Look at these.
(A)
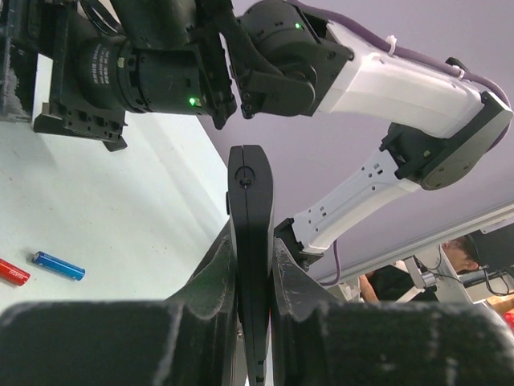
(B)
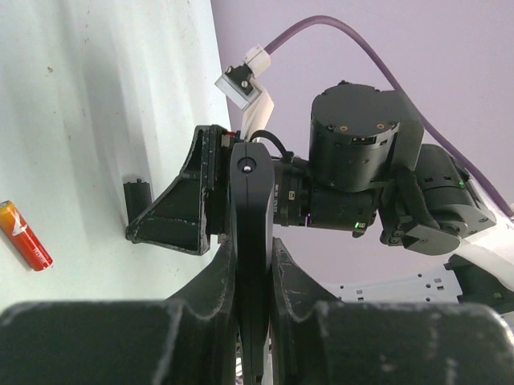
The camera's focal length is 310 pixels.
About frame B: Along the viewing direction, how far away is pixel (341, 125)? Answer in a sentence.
It's roughly 199 mm from the lens.
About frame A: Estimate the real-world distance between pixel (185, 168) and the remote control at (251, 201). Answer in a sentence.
It's about 519 mm.
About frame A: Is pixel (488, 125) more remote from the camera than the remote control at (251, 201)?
Yes.
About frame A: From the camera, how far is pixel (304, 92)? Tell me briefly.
Depth: 229 mm.
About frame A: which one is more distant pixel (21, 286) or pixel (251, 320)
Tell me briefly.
Farther: pixel (21, 286)
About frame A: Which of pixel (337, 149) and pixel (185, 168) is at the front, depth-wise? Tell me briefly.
pixel (185, 168)
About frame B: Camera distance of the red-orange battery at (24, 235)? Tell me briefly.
Around 174 mm.
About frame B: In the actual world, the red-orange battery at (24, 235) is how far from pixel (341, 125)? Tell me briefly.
Roughly 197 mm in a straight line.
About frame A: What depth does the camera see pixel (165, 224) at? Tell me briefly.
Depth: 445 mm.
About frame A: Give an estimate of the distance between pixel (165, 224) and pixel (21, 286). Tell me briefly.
approx 212 mm
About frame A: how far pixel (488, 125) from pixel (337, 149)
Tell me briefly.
roughly 488 mm
